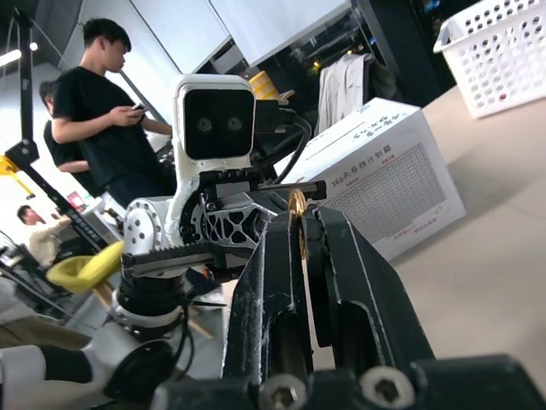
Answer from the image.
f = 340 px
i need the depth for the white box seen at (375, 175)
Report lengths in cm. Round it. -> 37cm
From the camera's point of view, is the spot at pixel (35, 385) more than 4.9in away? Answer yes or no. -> yes
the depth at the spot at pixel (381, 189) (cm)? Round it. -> 38cm
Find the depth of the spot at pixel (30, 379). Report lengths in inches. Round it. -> 11in
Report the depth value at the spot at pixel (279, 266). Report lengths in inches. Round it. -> 3in
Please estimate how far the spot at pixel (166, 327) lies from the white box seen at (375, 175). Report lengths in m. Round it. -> 0.28m
